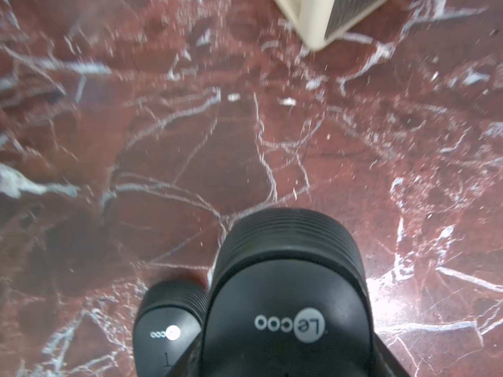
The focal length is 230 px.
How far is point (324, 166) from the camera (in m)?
0.21
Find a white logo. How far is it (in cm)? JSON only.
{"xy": [173, 332], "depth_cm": 17.4}
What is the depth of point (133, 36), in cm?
20.9
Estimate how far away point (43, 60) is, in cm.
20.5
